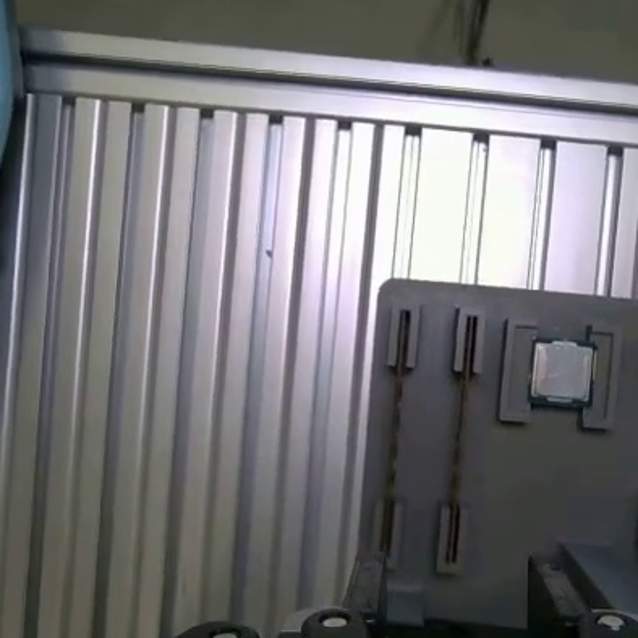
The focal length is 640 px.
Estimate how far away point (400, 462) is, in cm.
36.5
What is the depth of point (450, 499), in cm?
36.3
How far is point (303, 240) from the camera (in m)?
0.37
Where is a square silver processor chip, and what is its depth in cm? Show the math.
Position in the image: (564, 363)
Endpoints: (559, 405), (565, 341)
Span in the image = √((565 − 559)² + (405 − 341)²) = 64 px
Real span ≈ 3.6 cm
Distance from the camera = focal length × real span / span in the image = 640 × 3.6 / 64 = 36.0 cm
